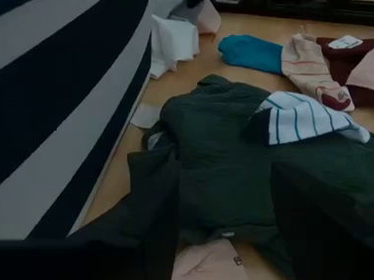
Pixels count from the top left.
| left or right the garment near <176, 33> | left |
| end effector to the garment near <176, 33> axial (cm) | 41 |
